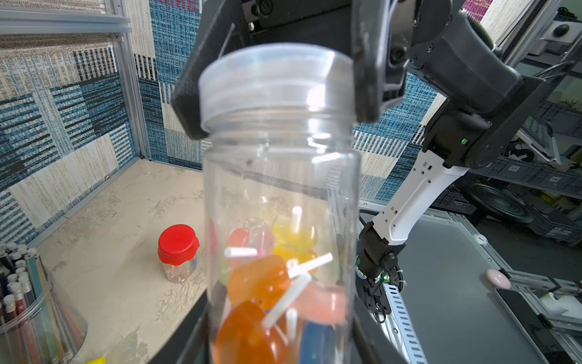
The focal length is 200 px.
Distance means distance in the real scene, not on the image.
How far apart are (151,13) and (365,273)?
81.5 cm

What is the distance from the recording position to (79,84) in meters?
0.49

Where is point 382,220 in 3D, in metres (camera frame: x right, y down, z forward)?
(0.216, 0.088, 0.434)

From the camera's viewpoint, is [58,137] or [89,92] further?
[89,92]

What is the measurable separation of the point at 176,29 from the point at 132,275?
0.57m

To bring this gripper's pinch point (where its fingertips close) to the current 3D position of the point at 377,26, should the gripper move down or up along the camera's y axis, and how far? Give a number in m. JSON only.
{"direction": "up", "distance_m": 0.090}

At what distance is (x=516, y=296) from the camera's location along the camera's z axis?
0.56 metres

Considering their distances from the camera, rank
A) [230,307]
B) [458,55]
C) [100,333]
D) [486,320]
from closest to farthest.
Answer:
[230,307]
[458,55]
[100,333]
[486,320]

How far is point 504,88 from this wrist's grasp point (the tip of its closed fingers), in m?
0.36

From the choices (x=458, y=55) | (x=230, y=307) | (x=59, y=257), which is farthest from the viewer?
(x=59, y=257)

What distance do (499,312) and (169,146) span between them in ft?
3.49

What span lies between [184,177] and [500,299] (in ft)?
3.18

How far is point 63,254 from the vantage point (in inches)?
16.46

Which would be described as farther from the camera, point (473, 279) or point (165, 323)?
point (473, 279)

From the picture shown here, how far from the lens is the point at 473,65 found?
233 mm

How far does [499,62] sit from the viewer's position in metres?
0.24

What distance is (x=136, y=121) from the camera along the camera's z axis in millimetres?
668

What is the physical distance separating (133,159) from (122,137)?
0.07 m

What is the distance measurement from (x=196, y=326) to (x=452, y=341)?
0.62 metres

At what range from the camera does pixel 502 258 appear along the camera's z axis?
2.208ft

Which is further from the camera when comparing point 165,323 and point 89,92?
point 89,92

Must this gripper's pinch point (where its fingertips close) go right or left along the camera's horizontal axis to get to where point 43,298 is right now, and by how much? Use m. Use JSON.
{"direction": "left", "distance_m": 0.279}

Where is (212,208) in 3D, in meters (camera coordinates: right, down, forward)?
(-0.022, 0.010, 0.066)

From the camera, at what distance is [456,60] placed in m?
0.23

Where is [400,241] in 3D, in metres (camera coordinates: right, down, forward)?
(0.248, 0.128, 0.425)

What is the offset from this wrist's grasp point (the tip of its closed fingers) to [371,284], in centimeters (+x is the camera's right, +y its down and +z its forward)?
(21.7, 19.3, 39.6)

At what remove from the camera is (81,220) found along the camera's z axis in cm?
48.4
